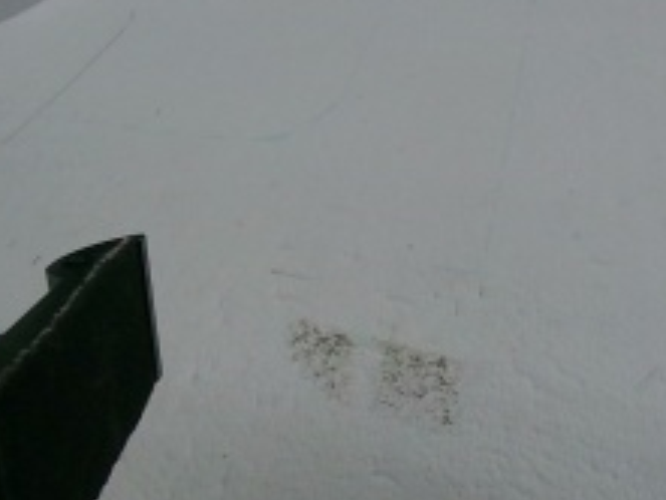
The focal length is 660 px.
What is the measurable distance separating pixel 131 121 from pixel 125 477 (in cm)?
16.1

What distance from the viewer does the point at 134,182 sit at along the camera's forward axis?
252 millimetres

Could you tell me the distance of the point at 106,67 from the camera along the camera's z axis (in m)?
0.313

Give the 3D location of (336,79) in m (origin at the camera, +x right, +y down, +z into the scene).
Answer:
(0.002, -0.075, 0.286)

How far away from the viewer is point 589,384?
17.4cm

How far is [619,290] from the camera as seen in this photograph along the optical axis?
194 millimetres

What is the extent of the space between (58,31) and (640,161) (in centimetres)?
29.0

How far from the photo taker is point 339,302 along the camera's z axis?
201 millimetres

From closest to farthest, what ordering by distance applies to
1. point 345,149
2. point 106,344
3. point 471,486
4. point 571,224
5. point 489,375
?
point 106,344 < point 471,486 < point 489,375 < point 571,224 < point 345,149

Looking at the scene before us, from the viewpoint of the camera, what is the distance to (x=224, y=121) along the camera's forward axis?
0.273m

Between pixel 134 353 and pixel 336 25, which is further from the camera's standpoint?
pixel 336 25

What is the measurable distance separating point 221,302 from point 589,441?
11.3 centimetres

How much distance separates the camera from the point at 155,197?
24.4cm

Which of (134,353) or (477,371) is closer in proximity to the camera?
(134,353)

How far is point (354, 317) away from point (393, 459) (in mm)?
46

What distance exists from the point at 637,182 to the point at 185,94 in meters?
0.189

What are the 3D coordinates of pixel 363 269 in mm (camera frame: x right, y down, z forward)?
(10, 6, 210)

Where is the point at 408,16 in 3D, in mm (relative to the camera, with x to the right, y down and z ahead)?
(37, -115, 319)

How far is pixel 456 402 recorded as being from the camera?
175 mm

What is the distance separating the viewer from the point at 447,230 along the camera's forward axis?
21.8 cm

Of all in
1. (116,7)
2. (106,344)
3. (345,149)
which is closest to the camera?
(106,344)

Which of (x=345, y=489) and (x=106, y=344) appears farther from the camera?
(x=345, y=489)

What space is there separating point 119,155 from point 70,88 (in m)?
0.063
